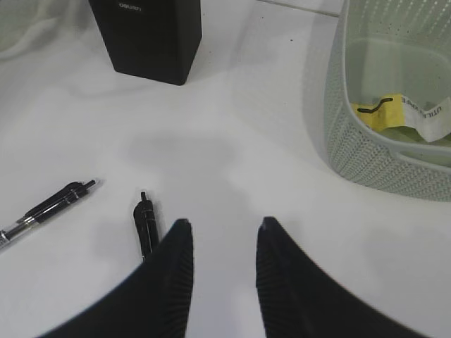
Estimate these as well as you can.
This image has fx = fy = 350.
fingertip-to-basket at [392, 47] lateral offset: Right 18cm.
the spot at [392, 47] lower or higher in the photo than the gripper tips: Higher.
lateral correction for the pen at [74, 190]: Left.
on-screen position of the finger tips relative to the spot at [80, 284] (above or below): Above.
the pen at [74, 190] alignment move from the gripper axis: Left 12cm and down 7cm.
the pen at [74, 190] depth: 28cm.
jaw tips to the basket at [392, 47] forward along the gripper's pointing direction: 28cm.
